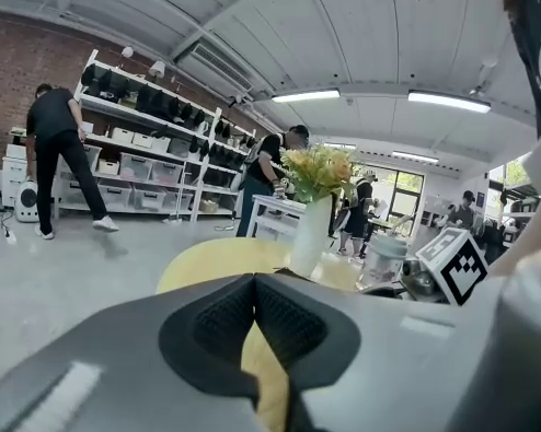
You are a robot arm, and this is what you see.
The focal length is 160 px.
Prompt: Kindly provide the distance between the spot at x=148, y=167 and the spot at x=312, y=54. (in feet)
Response: 9 feet

Prompt: I want to know how far the spot at x=148, y=195 is from the table at x=209, y=261. (in feet)
Response: 7 feet

